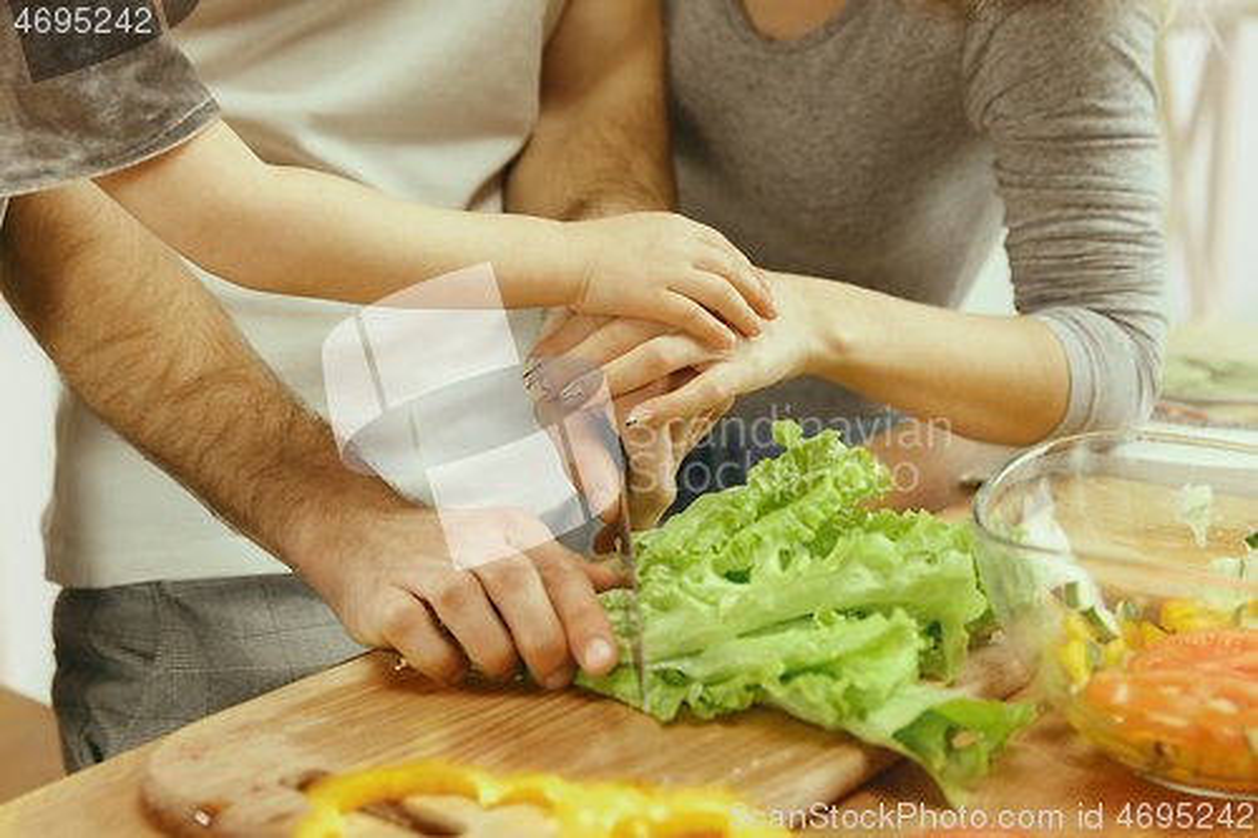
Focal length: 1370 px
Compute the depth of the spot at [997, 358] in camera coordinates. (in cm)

114.3

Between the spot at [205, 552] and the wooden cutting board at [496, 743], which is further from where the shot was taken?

spot at [205, 552]

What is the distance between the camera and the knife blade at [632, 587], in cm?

79.7

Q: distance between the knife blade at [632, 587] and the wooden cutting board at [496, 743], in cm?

12.3

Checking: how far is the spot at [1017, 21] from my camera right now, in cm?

115.1

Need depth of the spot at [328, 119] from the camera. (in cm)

117.8

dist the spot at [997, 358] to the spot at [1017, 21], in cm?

28.3

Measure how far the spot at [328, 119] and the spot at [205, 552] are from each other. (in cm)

38.2

